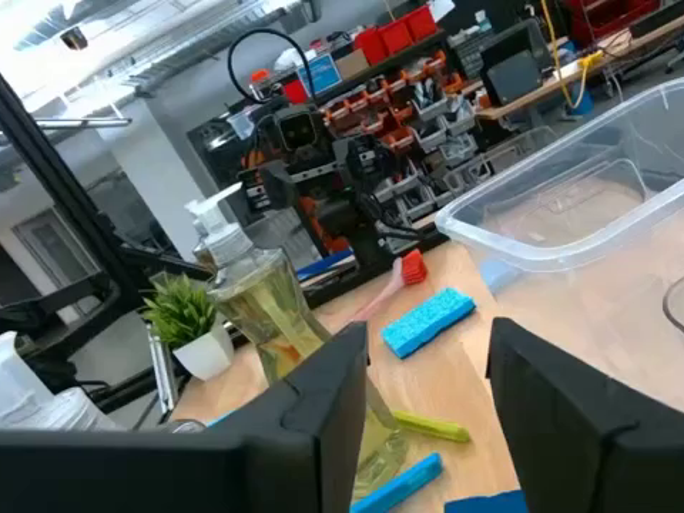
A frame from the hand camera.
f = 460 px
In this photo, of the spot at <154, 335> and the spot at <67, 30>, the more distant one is the spot at <67, 30>.
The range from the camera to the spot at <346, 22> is 4.96 meters.
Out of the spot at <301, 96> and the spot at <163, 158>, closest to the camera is the spot at <301, 96>.
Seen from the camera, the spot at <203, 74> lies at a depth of 5.36 meters.
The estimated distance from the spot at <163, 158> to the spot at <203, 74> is 1.08 meters.
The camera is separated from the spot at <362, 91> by 2.34 meters.
